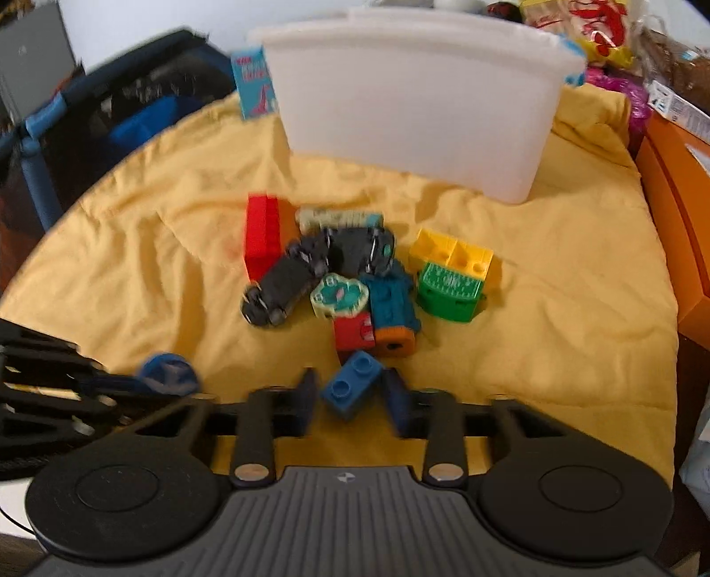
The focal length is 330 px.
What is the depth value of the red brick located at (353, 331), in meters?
0.174 meters.

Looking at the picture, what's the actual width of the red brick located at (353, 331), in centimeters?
2.1 centimeters.

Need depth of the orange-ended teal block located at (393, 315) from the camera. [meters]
0.177 meters.

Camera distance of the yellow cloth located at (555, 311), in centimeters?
18.2 centimeters.

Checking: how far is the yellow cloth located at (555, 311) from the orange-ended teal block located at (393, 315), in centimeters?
10.7 centimeters.

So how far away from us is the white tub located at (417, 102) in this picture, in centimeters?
21.6 centimeters.

